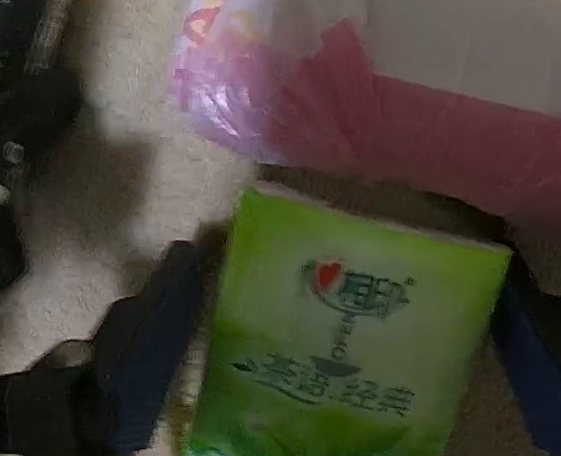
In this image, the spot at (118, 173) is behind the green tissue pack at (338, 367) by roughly 0.046 m.
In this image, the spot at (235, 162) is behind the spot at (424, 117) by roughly 0.033 m.
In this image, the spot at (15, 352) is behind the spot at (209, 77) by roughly 0.050 m.
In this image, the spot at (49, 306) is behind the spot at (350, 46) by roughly 0.054 m.
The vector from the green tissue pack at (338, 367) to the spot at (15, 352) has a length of 0.121 m.
